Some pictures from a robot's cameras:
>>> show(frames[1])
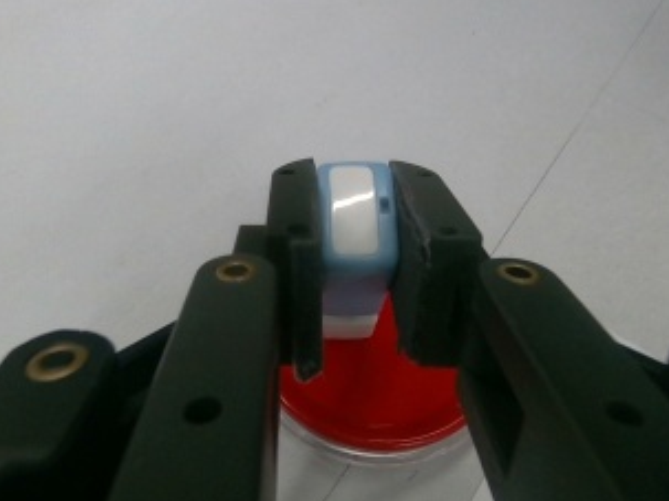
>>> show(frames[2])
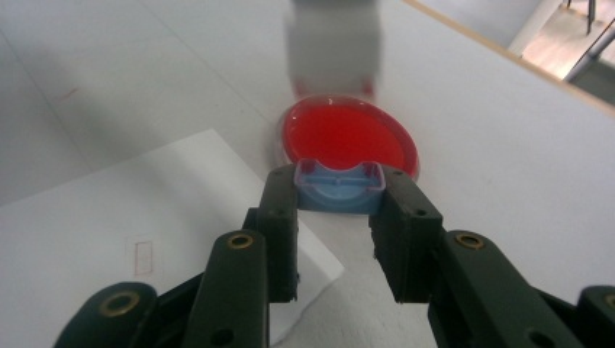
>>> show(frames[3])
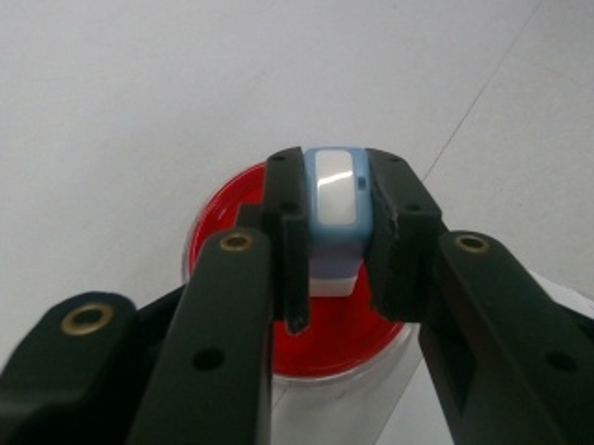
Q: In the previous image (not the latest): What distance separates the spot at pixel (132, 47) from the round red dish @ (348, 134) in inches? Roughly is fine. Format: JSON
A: {"result_in": 6}
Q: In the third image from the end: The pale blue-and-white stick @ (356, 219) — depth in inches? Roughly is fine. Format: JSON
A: {"result_in": 4}
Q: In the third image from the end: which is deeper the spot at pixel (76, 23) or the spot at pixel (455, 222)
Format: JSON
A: {"result": "spot at pixel (76, 23)"}
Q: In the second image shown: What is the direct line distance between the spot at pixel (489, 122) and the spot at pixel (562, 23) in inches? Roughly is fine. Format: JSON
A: {"result_in": 143}
